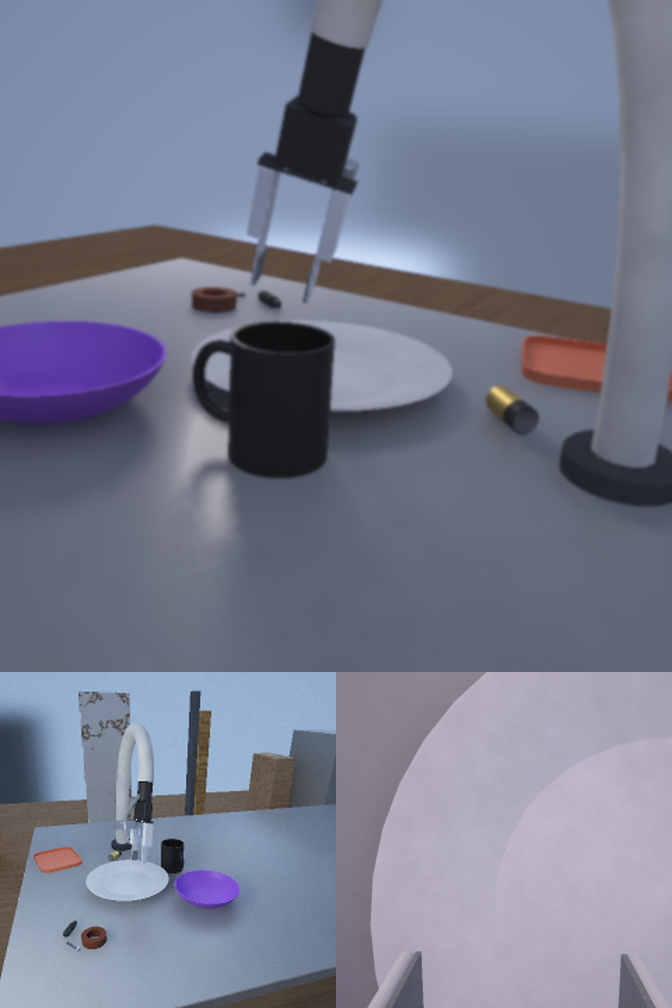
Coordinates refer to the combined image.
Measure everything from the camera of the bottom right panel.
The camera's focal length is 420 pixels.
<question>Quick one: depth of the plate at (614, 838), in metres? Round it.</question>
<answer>0.18 m.</answer>
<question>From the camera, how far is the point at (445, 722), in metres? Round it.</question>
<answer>0.19 m.</answer>
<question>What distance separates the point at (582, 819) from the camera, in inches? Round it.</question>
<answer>7 in.</answer>
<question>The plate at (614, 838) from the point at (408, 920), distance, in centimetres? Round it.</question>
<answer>10 cm.</answer>
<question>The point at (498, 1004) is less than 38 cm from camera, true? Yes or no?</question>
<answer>Yes.</answer>
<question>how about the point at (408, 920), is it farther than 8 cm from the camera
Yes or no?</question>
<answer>Yes.</answer>
